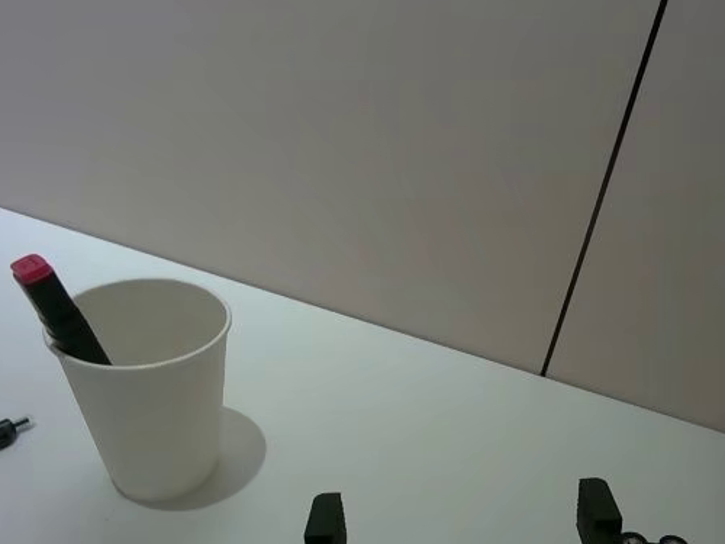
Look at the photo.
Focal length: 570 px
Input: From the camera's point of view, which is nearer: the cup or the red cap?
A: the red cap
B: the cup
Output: A
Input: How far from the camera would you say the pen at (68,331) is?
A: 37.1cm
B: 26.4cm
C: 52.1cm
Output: B
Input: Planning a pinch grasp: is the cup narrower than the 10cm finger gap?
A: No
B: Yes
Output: B
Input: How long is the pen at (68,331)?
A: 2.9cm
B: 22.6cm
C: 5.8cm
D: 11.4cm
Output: C
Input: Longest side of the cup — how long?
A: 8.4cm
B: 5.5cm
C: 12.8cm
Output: C
